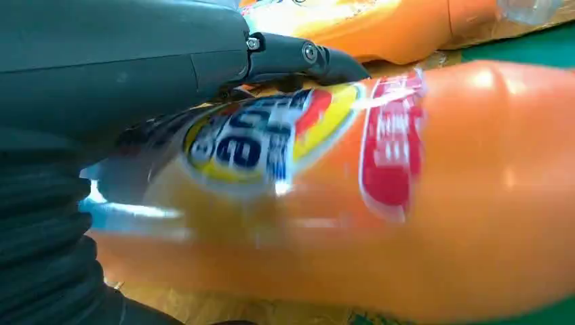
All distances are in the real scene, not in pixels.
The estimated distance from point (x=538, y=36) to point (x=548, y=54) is 2.4 centimetres.
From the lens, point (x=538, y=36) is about 20.1 centimetres away.
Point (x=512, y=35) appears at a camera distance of 20.3 centimetres.
